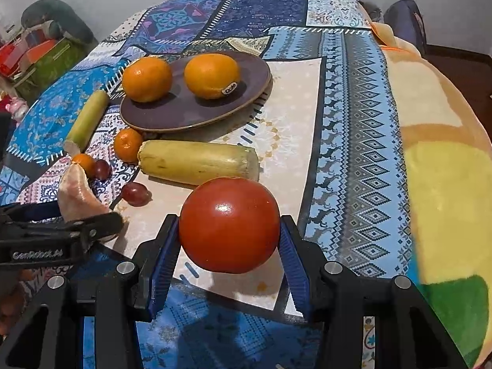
[request] Teleop here, how wide is the red tomato so I can set the jaws? Roughly is fine. Tell me briefly.
[reply] About 5 cm across.
[request] Compute the depth of the red tomato in camera coordinates. Roughly is fine. Tell me briefly.
[reply] 10 cm.
[request] Work out how far the patterned blue patchwork cloth at (213, 351) is from the camera's viewpoint. Roughly is fine. Tell me briefly.
[reply] Estimated at 12 cm.
